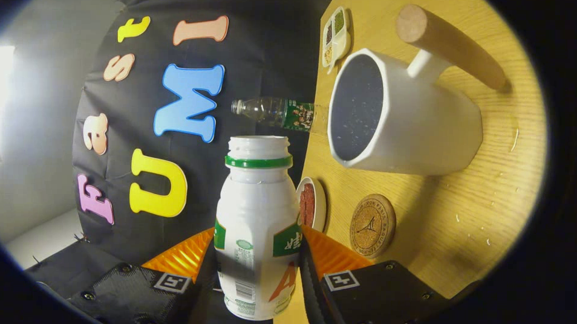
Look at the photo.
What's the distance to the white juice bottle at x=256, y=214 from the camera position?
approx. 98 mm
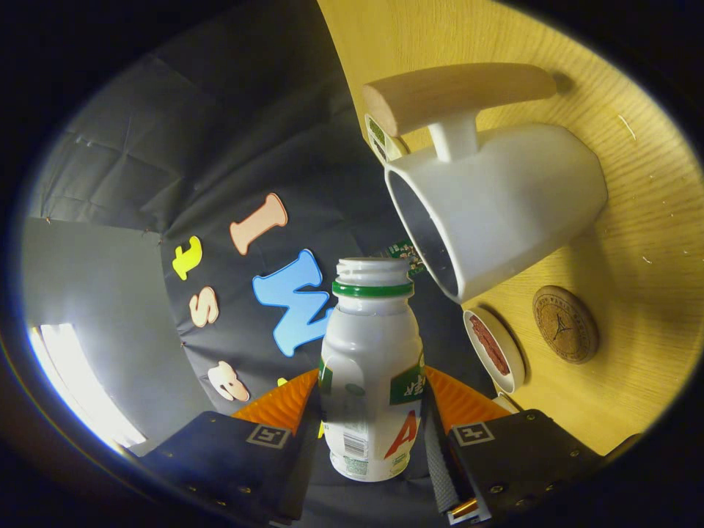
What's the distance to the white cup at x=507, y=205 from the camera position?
approx. 63 mm
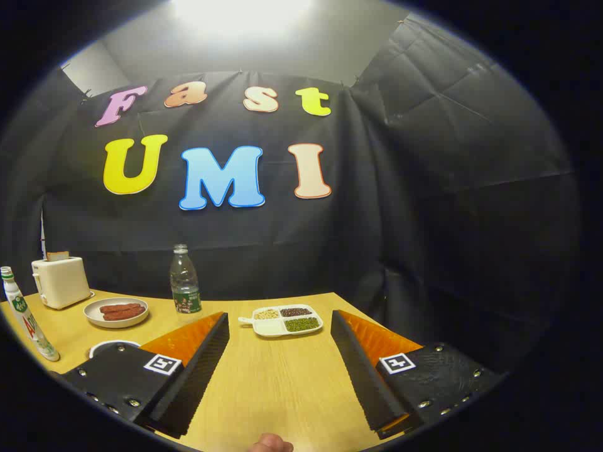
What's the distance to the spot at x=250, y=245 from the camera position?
approx. 781 mm
